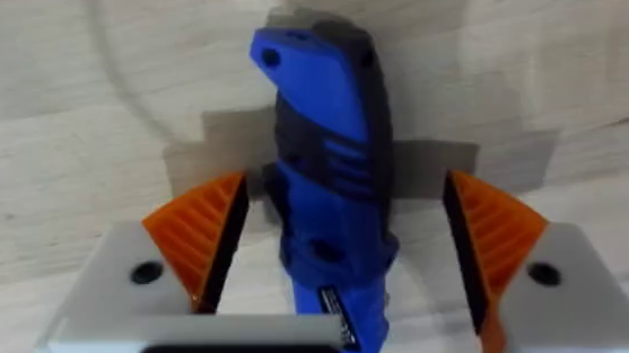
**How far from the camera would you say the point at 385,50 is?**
0.170 m

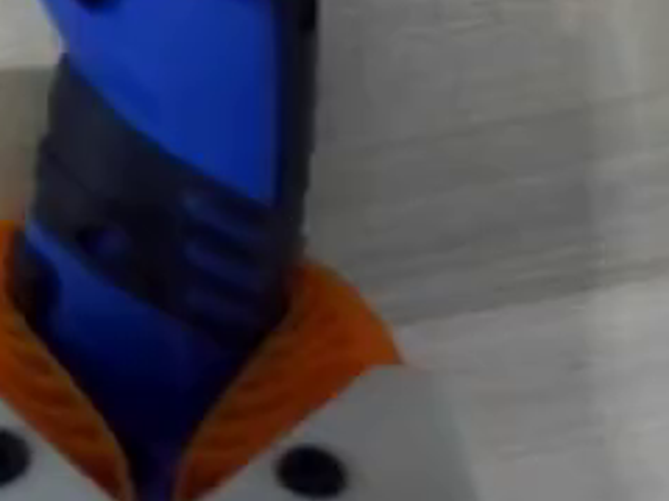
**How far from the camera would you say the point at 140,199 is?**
0.164 m

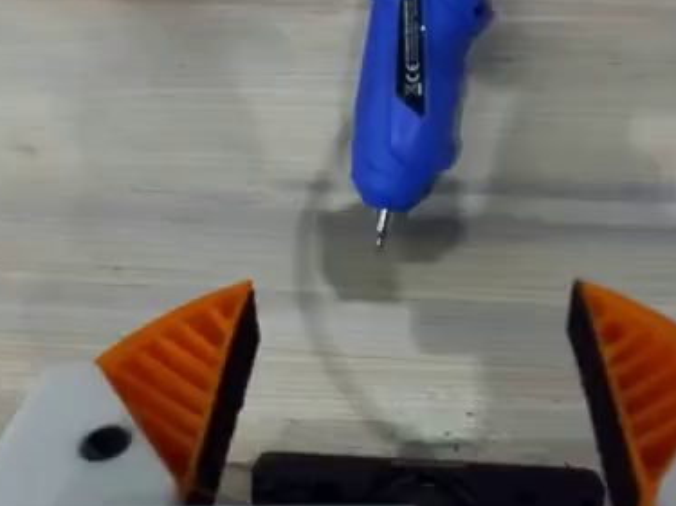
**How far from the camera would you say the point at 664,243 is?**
0.327 m

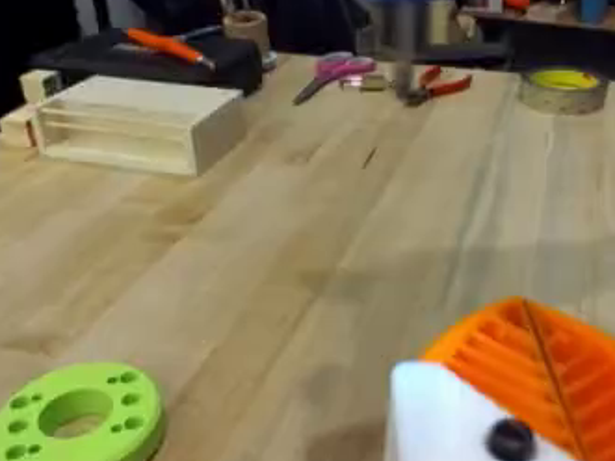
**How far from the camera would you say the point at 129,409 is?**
0.368 m

